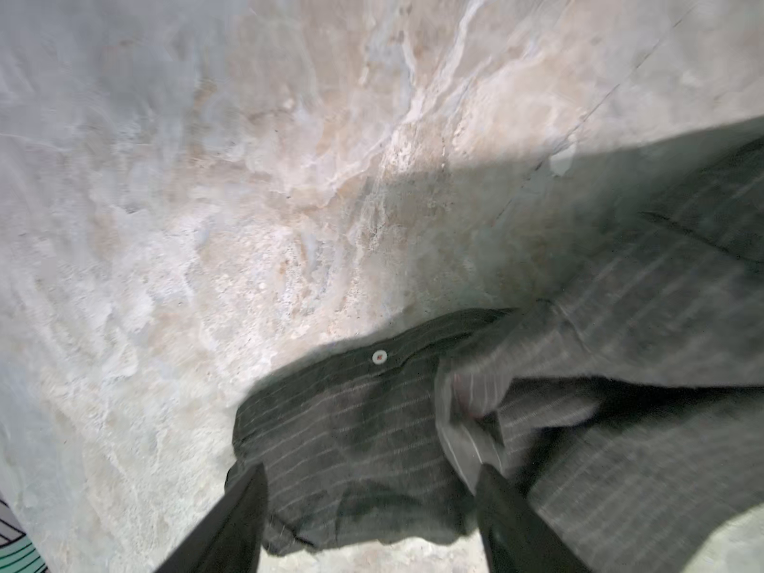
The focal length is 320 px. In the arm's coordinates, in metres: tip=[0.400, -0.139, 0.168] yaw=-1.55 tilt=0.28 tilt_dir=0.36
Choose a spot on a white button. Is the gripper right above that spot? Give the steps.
White button: pixel (378, 356)
Going straight down, the gripper lands at: (386, 320)
Error right in the image ≈ -0.005 m
Error up in the image ≈ -0.021 m
Image right, in the arm's axes = (cos(yaw), sin(yaw)) = (cos(-1.55), sin(-1.55)) = (0.021, -1.000)
Image up, in the arm's axes = (-sin(yaw), cos(yaw)) = (1.000, 0.021)
Move = error right × image right + error up × image up = -0.005 × (0.021, -1.000) + (-0.021) × (1.000, 0.021) = (-0.021, 0.005) m
New position = tip + move = (0.400, -0.139) + (-0.021, 0.005) = (0.379, -0.134) m
Length of the move = √((-0.021)² + 0.005²) = 0.022 m
Lined up (within 0.02 m)? 0.022 ≥ 0.02, so no
